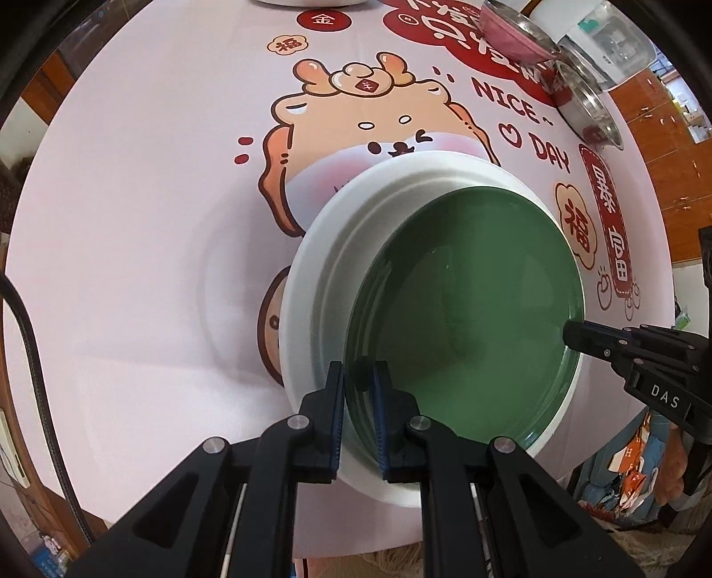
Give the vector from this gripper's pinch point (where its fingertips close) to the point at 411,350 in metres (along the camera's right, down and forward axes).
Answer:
(0.028, -0.011, 0.001)

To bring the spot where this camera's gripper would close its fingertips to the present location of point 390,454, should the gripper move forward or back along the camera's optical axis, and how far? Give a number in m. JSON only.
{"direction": "back", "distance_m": 0.063}

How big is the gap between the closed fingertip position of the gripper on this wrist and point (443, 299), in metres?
0.058

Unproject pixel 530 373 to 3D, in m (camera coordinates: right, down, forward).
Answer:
(0.117, 0.048, 0.151)

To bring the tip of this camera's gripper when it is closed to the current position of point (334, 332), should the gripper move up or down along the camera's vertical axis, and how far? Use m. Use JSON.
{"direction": "up", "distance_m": 0.020}

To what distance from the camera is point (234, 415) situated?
0.427 ft

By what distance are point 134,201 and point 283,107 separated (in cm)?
11.6

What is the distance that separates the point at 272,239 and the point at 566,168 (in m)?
0.304

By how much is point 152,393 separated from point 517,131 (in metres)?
0.356

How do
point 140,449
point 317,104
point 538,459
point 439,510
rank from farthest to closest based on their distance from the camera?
point 538,459
point 317,104
point 140,449
point 439,510

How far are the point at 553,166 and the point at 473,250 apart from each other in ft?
0.615

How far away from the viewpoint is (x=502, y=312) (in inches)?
5.66

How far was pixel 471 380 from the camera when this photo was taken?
0.465 ft

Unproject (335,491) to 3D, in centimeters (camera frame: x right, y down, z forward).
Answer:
(-1.2, 11.6, 13.7)

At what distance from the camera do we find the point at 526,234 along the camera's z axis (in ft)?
0.452

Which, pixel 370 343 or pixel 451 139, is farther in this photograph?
pixel 451 139

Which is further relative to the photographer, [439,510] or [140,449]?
[140,449]

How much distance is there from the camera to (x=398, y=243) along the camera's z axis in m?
0.120

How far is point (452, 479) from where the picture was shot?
0.172 ft

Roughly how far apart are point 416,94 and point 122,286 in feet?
0.815

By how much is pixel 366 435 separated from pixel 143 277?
0.149 m

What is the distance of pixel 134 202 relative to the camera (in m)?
0.123

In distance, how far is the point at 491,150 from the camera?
17.8 centimetres

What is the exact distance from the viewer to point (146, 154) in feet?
0.410

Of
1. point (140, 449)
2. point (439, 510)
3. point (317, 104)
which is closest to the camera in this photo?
point (439, 510)

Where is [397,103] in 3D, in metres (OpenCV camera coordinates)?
(0.032, -0.148, 0.164)

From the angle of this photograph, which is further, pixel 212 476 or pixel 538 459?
pixel 538 459
